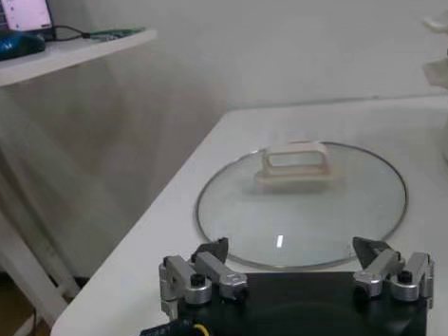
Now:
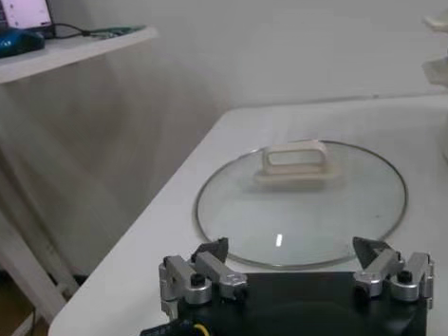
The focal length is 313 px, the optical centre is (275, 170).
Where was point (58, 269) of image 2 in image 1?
[59, 270]
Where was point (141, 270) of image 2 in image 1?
[142, 272]
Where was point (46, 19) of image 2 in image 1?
[47, 21]
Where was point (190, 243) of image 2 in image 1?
[190, 243]
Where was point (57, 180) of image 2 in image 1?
[57, 182]
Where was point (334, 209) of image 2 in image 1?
[335, 210]
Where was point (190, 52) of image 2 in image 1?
[190, 54]
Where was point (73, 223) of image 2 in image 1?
[74, 225]
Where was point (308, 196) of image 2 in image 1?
[308, 197]
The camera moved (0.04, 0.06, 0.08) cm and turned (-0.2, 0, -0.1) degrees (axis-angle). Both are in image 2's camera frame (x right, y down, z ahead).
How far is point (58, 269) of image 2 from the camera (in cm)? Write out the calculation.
Same point in image 1: (59, 270)
Lens distortion: small
Without the rotation = (59, 270) rotated by (0.2, 0, 0.1) degrees = (59, 268)
Disparity in x = 59 - 58 = 1 px, too small to triangulate
Depth by eye: about 123.8 cm
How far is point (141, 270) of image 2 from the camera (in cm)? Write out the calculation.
Same point in image 1: (142, 272)
Lens distortion: small
Without the rotation = (142, 272) rotated by (0.2, 0, 0.1) degrees = (142, 271)
Disparity in x = 142 - 141 = 1 px, too small to triangulate
Depth by eye: about 34.6 cm
